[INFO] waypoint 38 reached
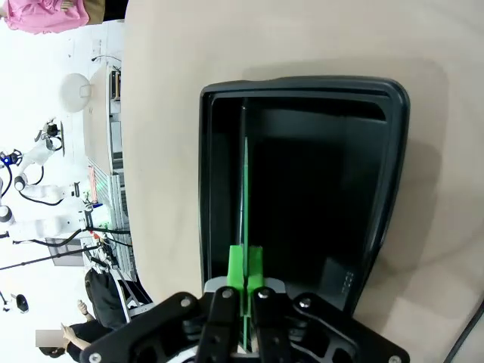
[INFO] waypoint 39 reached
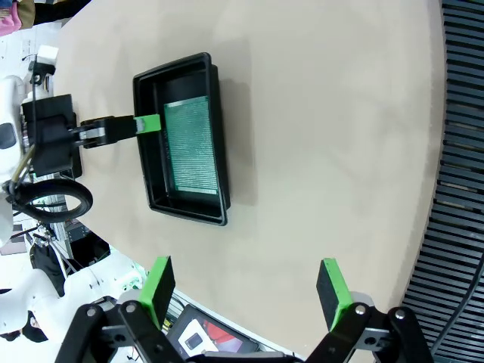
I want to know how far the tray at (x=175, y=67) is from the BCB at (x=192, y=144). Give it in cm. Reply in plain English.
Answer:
The estimated distance from the BCB at (x=192, y=144) to the tray at (x=175, y=67) is 10.5 centimeters.
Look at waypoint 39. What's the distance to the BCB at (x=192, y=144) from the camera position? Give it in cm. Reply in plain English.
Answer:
The z-distance from the camera to the BCB at (x=192, y=144) is 34.7 centimeters.
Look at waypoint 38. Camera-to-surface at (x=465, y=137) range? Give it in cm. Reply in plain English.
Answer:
The camera depth at the surface at (x=465, y=137) is 8.5 centimeters.
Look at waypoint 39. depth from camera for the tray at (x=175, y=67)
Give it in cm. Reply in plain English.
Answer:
The depth of the tray at (x=175, y=67) is 27.9 centimeters.
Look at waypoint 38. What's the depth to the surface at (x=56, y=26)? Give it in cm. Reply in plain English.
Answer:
The z-distance from the camera to the surface at (x=56, y=26) is 139.4 centimeters.
